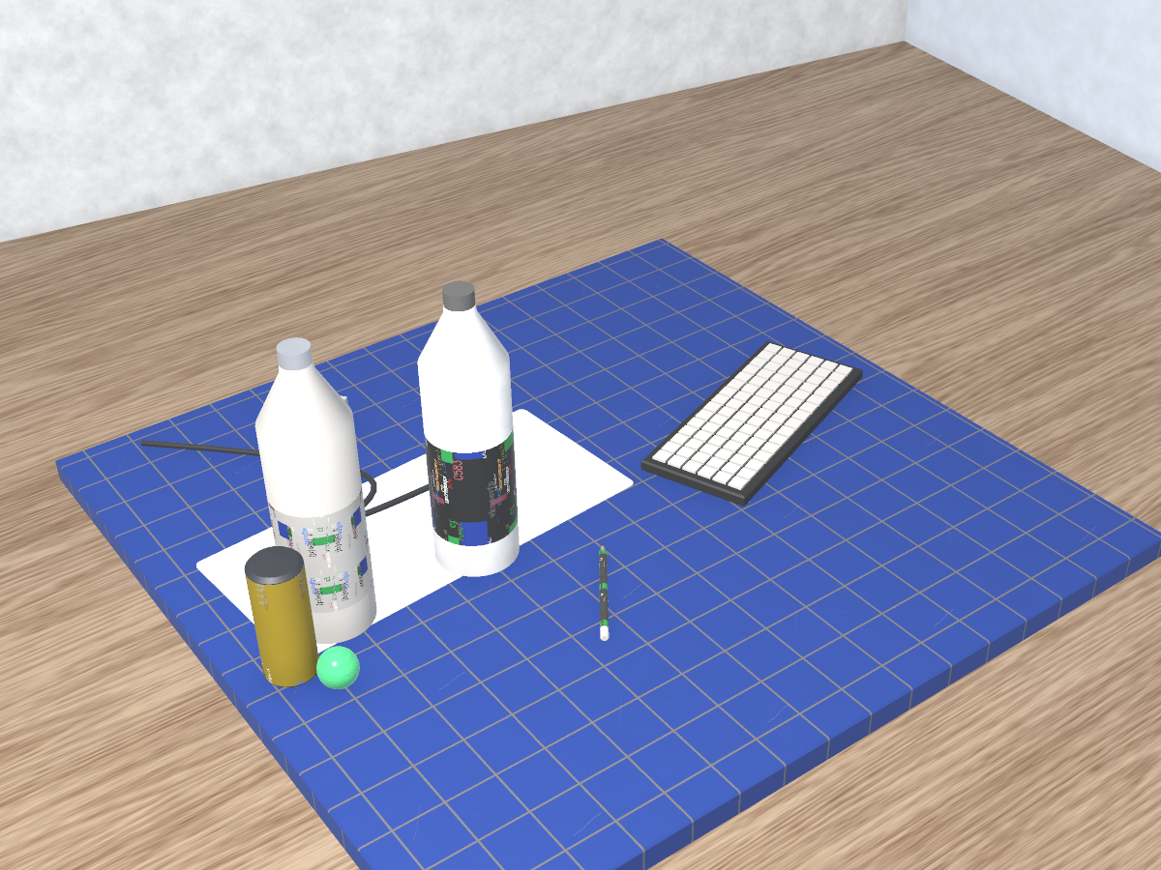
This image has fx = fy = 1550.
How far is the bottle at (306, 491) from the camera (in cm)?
141.9
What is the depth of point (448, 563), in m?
1.581
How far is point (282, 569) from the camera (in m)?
1.385
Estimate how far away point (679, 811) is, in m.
1.321
